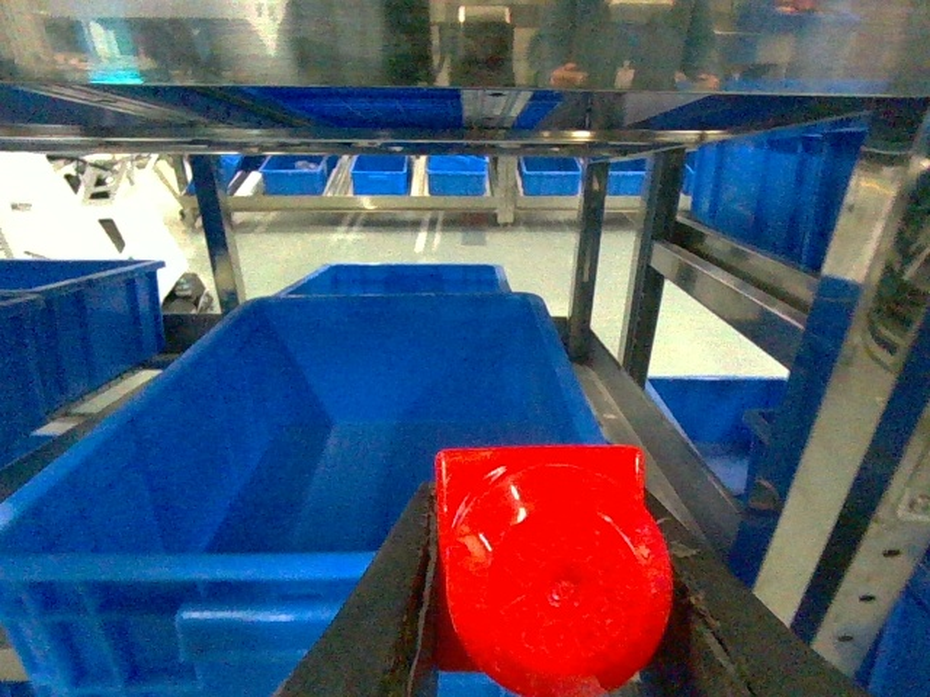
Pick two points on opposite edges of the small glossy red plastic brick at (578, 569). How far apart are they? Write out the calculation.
True span ≈ 2.7 cm
Edges: (441, 576), (669, 566)
Apparent span = √((669 − 441)² + (576 − 566)²) = 228 px
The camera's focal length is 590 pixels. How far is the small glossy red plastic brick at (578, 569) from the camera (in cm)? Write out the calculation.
Depth = focal length × true span ÷ apparent span = 590 × 2.7 ÷ 228 = 7.0 cm
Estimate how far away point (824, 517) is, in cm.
38.1
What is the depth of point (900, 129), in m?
0.267
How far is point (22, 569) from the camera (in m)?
0.280
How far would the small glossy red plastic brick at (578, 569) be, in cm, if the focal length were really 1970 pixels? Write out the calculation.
Depth = focal length × true span ÷ apparent span = 1970 × 2.7 ÷ 228 = 23.3 cm
